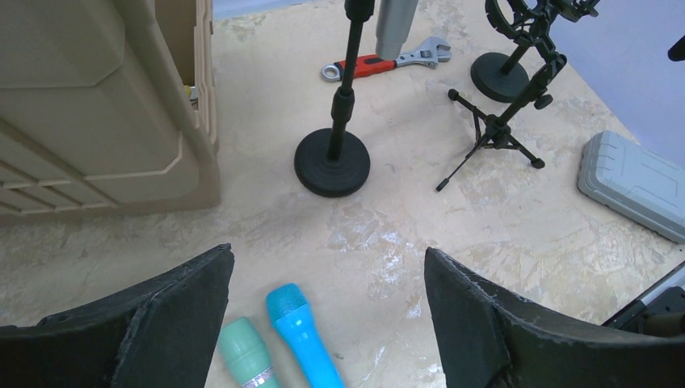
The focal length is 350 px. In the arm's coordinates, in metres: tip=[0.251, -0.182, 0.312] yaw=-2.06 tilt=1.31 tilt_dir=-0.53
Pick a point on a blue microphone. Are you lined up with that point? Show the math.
Blue microphone: pixel (299, 331)
Where the gripper would land if lowered vertically: (303, 324)
Gap right in the image ≈ -0.004 m
Gap up in the image ≈ -0.008 m
Image right, in the arm's axes = (cos(yaw), sin(yaw)) = (cos(-2.06), sin(-2.06)) = (-0.470, -0.883)
Image up, in the arm's axes = (-sin(yaw), cos(yaw)) = (0.883, -0.470)
Move = gap right × image right + gap up × image up = -0.004 × (-0.470, -0.883) + (-0.008) × (0.883, -0.470) = (-0.005, 0.007) m
New position = tip + move = (0.251, -0.182) + (-0.005, 0.007) = (0.246, -0.175) m
Length of the move = √((-0.005)² + 0.007²) = 0.009 m
Lined up (within 0.02 m)? 0.009 < 0.02, so yes
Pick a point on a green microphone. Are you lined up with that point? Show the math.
Green microphone: pixel (246, 356)
Where the gripper would land if lowered vertically: (303, 324)
Gap right in the image ≈ -0.056 m
Gap up in the image ≈ -0.032 m
Image right, in the arm's axes = (cos(yaw), sin(yaw)) = (cos(-2.06), sin(-2.06)) = (-0.470, -0.883)
Image up, in the arm's axes = (-sin(yaw), cos(yaw)) = (0.883, -0.470)
Move = gap right × image right + gap up × image up = -0.056 × (-0.470, -0.883) + (-0.032) × (0.883, -0.470) = (-0.002, 0.064) m
New position = tip + move = (0.251, -0.182) + (-0.002, 0.064) = (0.249, -0.118) m
Length of the move = √((-0.002)² + 0.064²) = 0.064 m
Lined up (within 0.02 m)? 0.064 ≥ 0.02, so no
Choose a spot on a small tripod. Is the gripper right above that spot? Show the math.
Small tripod: pixel (494, 133)
Where the gripper would land if lowered vertically: (303, 324)
Gap right in the image ≈ 0.263 m
Gap up in the image ≈ 0.266 m
Image right, in the arm's axes = (cos(yaw), sin(yaw)) = (cos(-2.06), sin(-2.06)) = (-0.470, -0.883)
Image up, in the arm's axes = (-sin(yaw), cos(yaw)) = (0.883, -0.470)
Move = gap right × image right + gap up × image up = 0.263 × (-0.470, -0.883) + 0.266 × (0.883, -0.470) = (0.111, -0.357) m
New position = tip + move = (0.251, -0.182) + (0.111, -0.357) = (0.362, -0.539) m
Length of the move = √(0.111² + (-0.357)²) = 0.374 m
Lined up (within 0.02 m)? 0.374 ≥ 0.02, so no
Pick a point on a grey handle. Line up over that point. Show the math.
Grey handle: pixel (396, 24)
Where the gripper would land if lowered vertically: (303, 324)
Gap right in the image ≈ 0.057 m
Gap up in the image ≈ 0.218 m
Image right, in the arm's axes = (cos(yaw), sin(yaw)) = (cos(-2.06), sin(-2.06)) = (-0.470, -0.883)
Image up, in the arm's axes = (-sin(yaw), cos(yaw)) = (0.883, -0.470)
Move = gap right × image right + gap up × image up = 0.057 × (-0.470, -0.883) + 0.218 × (0.883, -0.470) = (0.166, -0.153) m
New position = tip + move = (0.251, -0.182) + (0.166, -0.153) = (0.417, -0.335) m
Length of the move = √(0.166² + (-0.153)²) = 0.226 m
Lined up before the move (within 0.02 m)? 0.226 ≥ 0.02, so no
